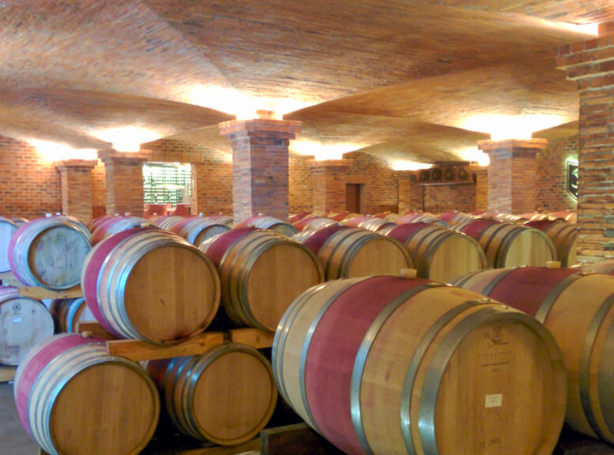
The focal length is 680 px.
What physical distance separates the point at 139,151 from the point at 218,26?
10.1 meters

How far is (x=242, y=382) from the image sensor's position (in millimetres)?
4479

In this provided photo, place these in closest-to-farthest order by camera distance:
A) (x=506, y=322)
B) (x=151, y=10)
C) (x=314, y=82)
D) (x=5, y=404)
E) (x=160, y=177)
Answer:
(x=506, y=322) → (x=5, y=404) → (x=151, y=10) → (x=314, y=82) → (x=160, y=177)

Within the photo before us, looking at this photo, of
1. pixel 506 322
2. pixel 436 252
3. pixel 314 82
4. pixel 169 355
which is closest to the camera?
pixel 506 322

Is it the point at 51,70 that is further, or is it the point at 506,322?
the point at 51,70

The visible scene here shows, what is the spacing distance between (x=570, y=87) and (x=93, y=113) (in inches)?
396

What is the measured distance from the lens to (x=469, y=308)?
2.11 metres

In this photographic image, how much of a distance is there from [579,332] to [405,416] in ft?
2.98

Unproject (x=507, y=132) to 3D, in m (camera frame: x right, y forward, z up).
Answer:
(4.40, 14.92, 2.07)

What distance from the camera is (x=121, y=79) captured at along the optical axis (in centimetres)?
1125

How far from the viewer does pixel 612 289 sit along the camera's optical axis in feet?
8.57

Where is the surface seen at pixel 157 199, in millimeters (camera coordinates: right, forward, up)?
(-5282, 23925, 986)

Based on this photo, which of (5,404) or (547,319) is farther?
(5,404)

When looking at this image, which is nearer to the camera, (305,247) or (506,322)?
(506,322)

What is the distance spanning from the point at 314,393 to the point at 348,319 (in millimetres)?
297

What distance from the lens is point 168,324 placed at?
4182 mm

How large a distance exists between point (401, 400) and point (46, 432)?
281 centimetres

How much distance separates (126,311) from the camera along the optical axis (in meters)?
4.04

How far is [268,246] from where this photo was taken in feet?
14.5

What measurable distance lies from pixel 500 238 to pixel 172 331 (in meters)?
3.23

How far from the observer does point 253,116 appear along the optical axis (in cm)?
1172

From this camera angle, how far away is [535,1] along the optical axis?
22.0 ft

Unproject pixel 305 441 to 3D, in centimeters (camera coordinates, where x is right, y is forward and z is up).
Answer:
(-1, 273, -87)
